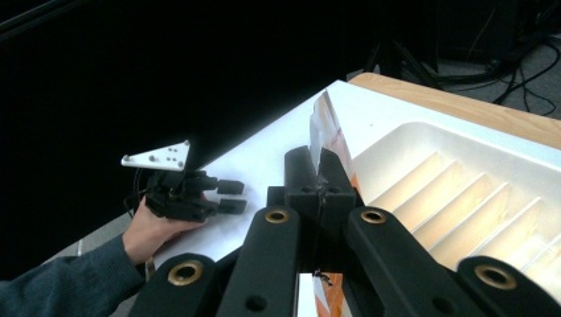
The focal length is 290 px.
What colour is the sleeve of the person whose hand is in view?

Dark blue-grey

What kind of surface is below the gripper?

A white tabletop

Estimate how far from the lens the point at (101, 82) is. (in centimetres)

Its depth is about 88.4 cm.

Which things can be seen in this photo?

A black gripper, a packet, a ridged tray, a hand holding a black device, a table and cables

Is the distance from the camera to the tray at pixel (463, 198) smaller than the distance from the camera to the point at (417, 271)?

No

